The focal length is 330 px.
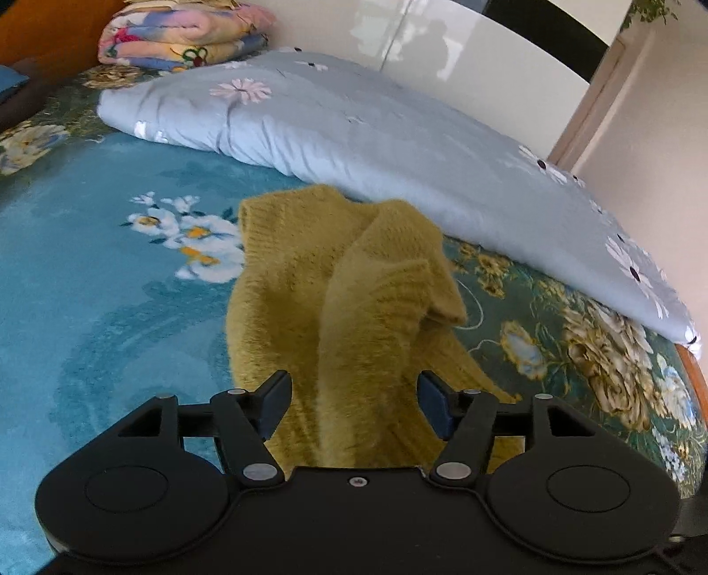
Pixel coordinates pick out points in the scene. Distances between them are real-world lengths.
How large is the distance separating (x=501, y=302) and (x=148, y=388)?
39.3 cm

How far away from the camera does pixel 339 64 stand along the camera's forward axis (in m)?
1.018

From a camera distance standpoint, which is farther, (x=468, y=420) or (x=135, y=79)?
(x=135, y=79)

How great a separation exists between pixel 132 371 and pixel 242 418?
0.585ft

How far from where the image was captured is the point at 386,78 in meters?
1.056

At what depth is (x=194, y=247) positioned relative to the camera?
300 mm

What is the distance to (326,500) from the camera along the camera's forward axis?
5.2 centimetres

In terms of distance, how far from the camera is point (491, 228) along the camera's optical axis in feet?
1.486

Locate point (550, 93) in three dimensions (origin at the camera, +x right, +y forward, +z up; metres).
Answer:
(0.998, 1.277, 1.061)

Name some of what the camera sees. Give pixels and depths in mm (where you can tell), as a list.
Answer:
- yellow knit sweater (336, 301)
- grey-blue quilt (398, 132): 605 mm
- blue flowered bed cover (97, 265): 241 mm

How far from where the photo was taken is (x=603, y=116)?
2.219 m

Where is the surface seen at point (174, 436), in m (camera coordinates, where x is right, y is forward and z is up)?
(-0.046, 0.067, -0.035)

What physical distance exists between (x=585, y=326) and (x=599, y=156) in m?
3.052

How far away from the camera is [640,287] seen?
55.3cm

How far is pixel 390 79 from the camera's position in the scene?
1064 millimetres

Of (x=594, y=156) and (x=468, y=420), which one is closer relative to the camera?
(x=468, y=420)

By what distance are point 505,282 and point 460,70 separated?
1.430m

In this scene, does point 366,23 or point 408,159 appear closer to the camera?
point 408,159
